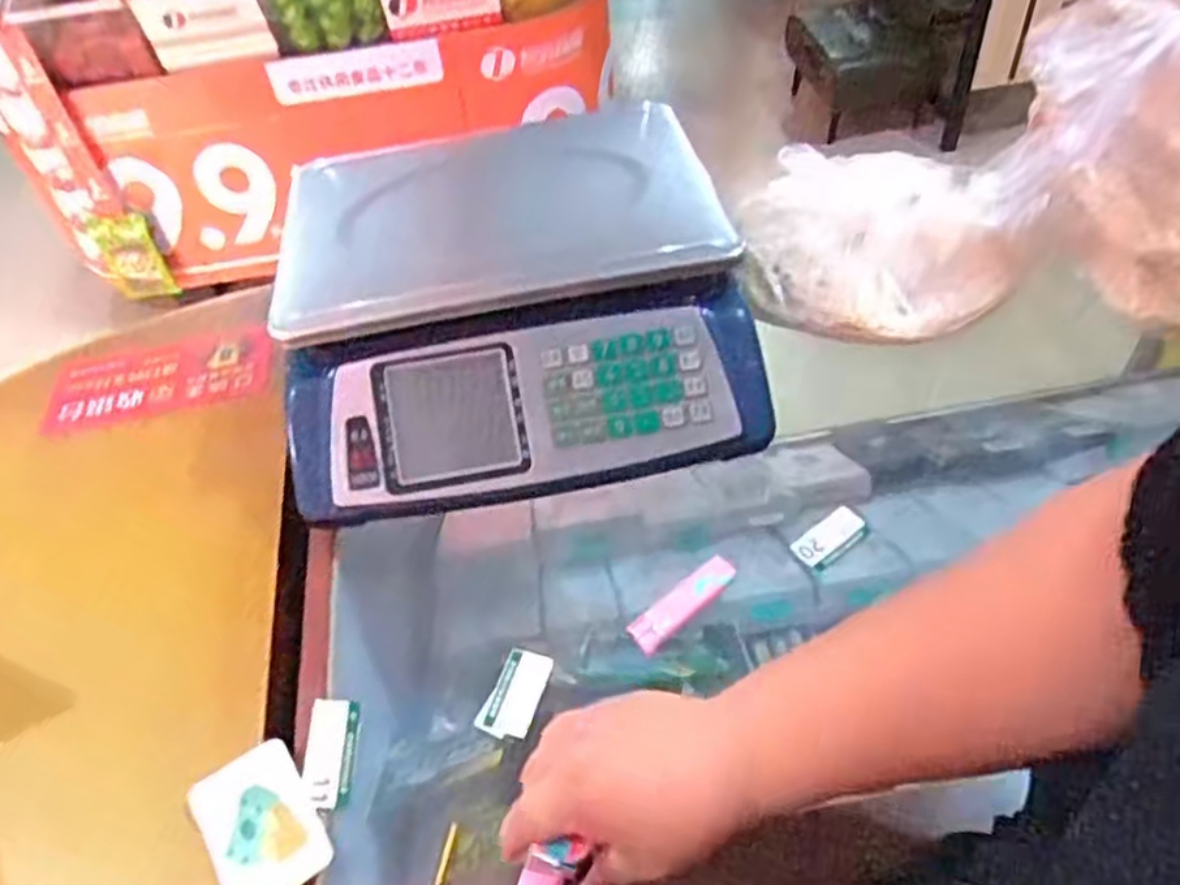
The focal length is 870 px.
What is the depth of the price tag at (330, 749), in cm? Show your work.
Edge pixels: (338, 699), (321, 812)
Actual size: about 7.0 cm
Size in pixels = sqrt((338 - 321)^2 + (812 - 699)^2) = 114 px
Depth = focal length * actual size / size in pixels = 870 * 7.0 / 114 = 53.4 cm
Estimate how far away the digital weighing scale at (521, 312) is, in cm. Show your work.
Edge pixels: (270, 335), (741, 242)
Actual size: about 38.1 cm
Size in pixels = sqrt((741 - 270)^2 + (335 - 242)^2) = 480 px
Depth = focal length * actual size / size in pixels = 870 * 38.1 / 480 = 69.1 cm
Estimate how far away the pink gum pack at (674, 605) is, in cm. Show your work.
Edge pixels: (635, 643), (730, 561)
Actual size: about 8.3 cm
Size in pixels = sqrt((730 - 635)^2 + (643 - 561)^2) = 125 px
Depth = focal length * actual size / size in pixels = 870 * 8.3 / 125 = 57.8 cm
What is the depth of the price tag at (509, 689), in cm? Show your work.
Edge pixels: (537, 652), (495, 738)
Actual size: about 6.1 cm
Size in pixels = sqrt((537 - 495)^2 + (738 - 652)^2) = 96 px
Depth = focal length * actual size / size in pixels = 870 * 6.1 / 96 = 55.3 cm
